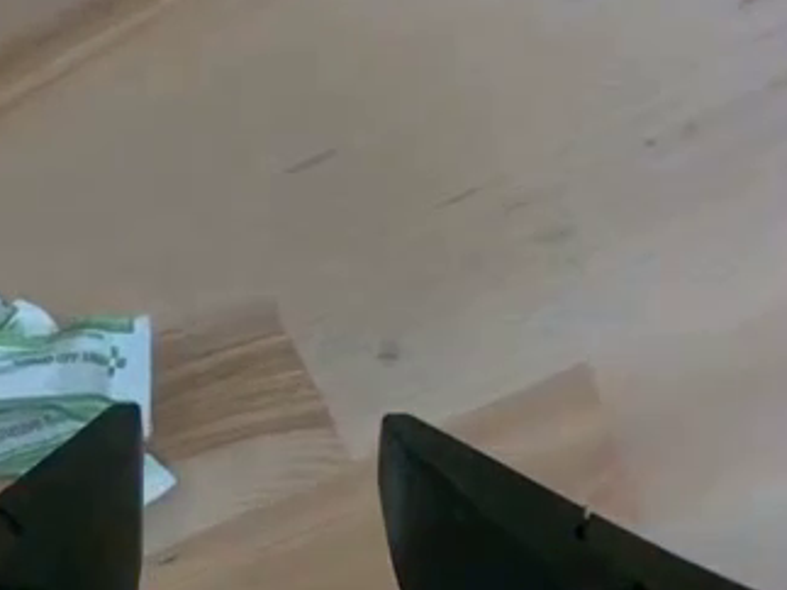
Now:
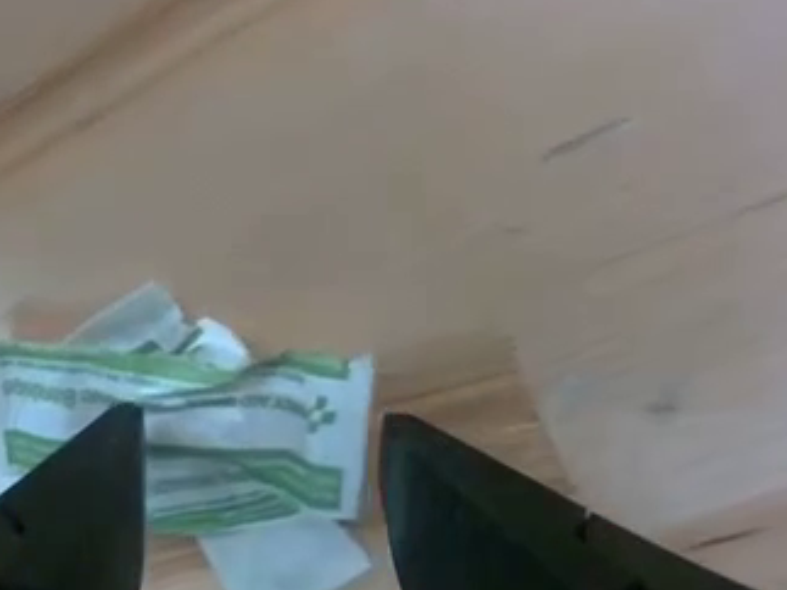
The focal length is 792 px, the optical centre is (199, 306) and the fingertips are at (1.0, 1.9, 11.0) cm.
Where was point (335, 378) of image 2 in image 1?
[124, 332]
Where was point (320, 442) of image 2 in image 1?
[117, 383]
